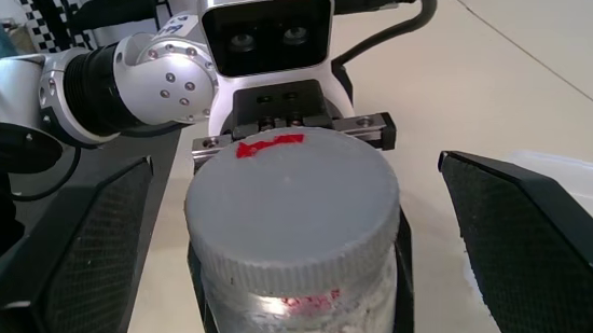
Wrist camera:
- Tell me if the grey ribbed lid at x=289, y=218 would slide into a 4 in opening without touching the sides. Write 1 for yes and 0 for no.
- 1
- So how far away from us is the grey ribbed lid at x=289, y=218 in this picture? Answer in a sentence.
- From the viewpoint of this photo, the grey ribbed lid at x=289, y=218 is 0.081 m away.
